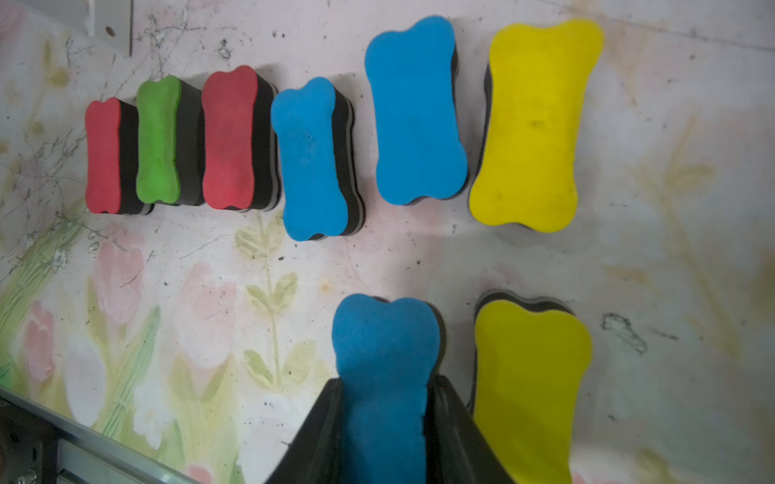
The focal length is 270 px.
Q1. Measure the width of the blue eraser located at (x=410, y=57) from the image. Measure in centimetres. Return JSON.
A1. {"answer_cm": 3}

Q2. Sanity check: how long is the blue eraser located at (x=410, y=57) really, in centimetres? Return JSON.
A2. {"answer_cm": 7}

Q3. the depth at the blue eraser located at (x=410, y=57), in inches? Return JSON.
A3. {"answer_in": 5}

